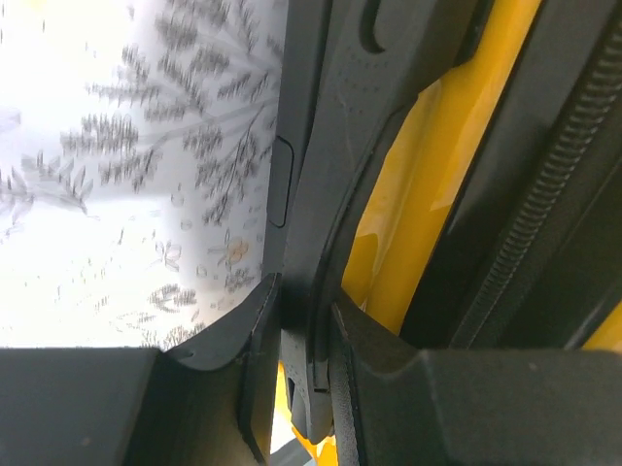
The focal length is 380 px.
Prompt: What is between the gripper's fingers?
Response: A long black plastic-looking piece is between the gripper's fingers.

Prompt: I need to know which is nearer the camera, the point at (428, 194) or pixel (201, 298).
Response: the point at (428, 194)

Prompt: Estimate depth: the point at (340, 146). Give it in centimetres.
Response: 10.3 cm

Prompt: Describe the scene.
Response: Two dark gripper fingers close around part of a black and yellow object seen very close up. The object has long black pieces, one with a ridged strip, with glossy yellow parts between them. To the left is a white surface with a grey leafy pattern.

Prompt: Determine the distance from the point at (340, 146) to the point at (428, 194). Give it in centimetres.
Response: 3.2 cm

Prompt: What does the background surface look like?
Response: It is a white surface printed with grey leaves and sprigs.

